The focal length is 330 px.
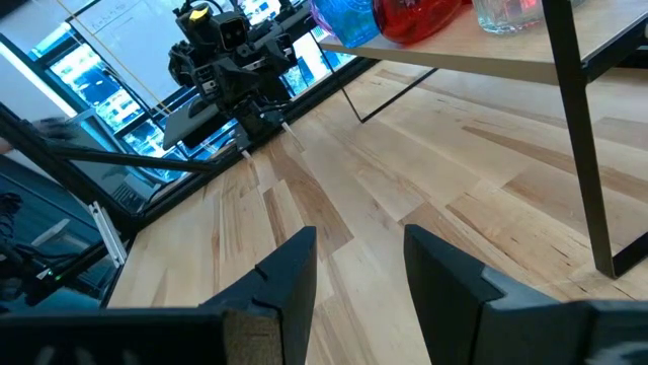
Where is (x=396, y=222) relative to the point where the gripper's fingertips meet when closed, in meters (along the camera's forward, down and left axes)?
(0.227, 0.022, -0.056)

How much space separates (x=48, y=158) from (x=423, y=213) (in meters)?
0.707

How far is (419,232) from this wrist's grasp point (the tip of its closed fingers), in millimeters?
20

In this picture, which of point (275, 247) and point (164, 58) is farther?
point (164, 58)

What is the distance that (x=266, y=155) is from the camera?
0.676 m

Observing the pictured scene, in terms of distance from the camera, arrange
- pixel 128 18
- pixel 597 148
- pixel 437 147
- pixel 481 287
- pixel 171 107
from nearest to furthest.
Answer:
pixel 481 287 → pixel 597 148 → pixel 437 147 → pixel 128 18 → pixel 171 107

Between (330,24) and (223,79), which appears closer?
(330,24)

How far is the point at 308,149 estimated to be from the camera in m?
0.589

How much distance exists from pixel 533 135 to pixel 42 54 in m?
3.648

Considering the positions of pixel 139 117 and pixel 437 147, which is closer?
pixel 437 147

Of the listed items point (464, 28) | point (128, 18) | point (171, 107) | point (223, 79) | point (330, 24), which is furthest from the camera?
point (171, 107)

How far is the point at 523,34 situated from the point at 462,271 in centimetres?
15.5

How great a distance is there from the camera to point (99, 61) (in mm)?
2774

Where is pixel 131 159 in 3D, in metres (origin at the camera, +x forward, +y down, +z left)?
(0.683, -0.049, 0.418)

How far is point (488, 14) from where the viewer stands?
0.182m

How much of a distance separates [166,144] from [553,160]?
1.053 metres

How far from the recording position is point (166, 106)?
3.016 m

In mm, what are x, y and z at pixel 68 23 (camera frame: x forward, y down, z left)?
(2602, -1269, 2101)

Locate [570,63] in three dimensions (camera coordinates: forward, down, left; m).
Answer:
(0.136, -0.050, -0.100)

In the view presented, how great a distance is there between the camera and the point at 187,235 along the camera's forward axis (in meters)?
0.581

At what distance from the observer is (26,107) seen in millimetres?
2756

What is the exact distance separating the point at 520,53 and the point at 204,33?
533mm

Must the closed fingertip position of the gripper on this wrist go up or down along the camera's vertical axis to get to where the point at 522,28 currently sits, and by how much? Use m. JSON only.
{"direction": "up", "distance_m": 0.101}

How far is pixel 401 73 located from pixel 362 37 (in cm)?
30.6

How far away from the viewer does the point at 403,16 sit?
0.240 meters

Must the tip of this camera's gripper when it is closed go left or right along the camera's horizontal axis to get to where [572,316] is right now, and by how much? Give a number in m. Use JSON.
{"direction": "right", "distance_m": 0.020}

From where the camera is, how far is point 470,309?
6.5 cm
